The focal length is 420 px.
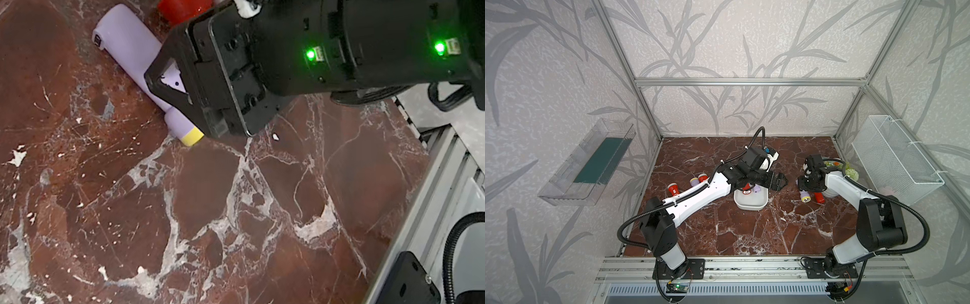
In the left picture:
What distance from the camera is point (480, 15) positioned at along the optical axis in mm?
170

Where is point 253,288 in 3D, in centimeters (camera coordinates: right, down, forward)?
(0.7, 11.1, 38.4)

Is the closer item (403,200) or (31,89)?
(31,89)

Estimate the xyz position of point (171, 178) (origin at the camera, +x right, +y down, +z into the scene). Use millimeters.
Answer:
(-62, 20, 360)

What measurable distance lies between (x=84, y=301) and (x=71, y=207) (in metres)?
0.06

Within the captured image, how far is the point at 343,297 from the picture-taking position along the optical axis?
445mm

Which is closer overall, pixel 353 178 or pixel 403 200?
pixel 353 178

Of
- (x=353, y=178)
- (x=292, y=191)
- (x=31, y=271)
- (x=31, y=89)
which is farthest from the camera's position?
(x=353, y=178)

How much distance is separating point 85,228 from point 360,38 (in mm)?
231

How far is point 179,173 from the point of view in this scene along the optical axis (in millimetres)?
365

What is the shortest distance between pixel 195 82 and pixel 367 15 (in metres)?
0.10

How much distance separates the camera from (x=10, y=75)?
0.979ft

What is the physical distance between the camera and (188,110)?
0.877 feet

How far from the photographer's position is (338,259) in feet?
1.48

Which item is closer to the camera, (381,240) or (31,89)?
(31,89)

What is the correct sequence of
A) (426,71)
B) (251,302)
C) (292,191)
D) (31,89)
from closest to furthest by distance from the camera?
(426,71), (31,89), (251,302), (292,191)

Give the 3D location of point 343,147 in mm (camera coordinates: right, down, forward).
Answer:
(113, -6, 495)

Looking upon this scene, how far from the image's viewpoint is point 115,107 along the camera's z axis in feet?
1.12

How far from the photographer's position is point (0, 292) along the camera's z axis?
27.1 centimetres

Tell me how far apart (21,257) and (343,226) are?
317 millimetres

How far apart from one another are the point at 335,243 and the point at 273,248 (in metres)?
0.08

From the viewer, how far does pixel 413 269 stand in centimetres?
50.1

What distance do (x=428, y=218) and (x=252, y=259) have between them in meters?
0.28
